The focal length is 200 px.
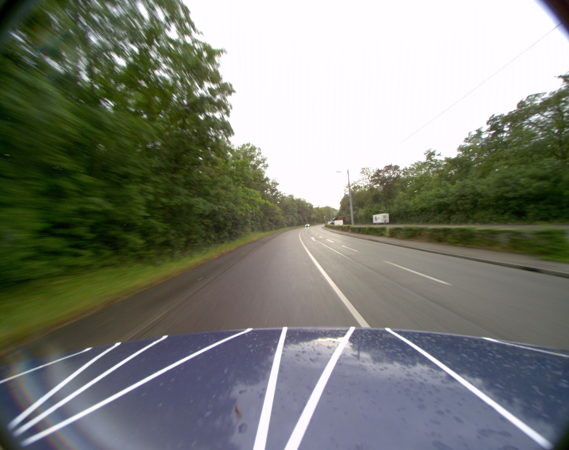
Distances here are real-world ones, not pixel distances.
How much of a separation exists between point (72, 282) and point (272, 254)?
310 inches

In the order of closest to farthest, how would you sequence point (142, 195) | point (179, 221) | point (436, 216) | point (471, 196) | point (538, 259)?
1. point (538, 259)
2. point (142, 195)
3. point (179, 221)
4. point (471, 196)
5. point (436, 216)

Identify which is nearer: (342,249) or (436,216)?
(342,249)

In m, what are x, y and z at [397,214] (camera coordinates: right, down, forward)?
(28.06, -3.18, 50.19)

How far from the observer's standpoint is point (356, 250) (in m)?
12.1

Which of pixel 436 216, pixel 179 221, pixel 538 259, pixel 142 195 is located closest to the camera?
pixel 538 259

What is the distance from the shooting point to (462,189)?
90.0 feet

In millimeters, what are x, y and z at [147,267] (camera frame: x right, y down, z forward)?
(-5866, 1725, 8462)

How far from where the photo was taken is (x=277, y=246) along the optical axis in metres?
15.6

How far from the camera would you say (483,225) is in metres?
23.9

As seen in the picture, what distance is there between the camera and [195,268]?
7.58 meters

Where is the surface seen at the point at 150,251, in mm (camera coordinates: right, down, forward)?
(-6325, 1131, 9336)

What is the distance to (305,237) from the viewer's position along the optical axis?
23.7 metres

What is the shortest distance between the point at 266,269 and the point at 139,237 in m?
5.98

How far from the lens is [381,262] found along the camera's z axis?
8.35 m

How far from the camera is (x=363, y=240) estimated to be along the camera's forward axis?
60.1 feet

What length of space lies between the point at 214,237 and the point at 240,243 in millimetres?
2152

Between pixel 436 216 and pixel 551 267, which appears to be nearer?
pixel 551 267

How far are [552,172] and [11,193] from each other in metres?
35.0

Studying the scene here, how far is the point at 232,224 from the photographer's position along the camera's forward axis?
19.5 metres

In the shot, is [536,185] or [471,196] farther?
[471,196]

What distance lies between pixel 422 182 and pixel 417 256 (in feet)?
170

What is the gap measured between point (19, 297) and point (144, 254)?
14.4 ft
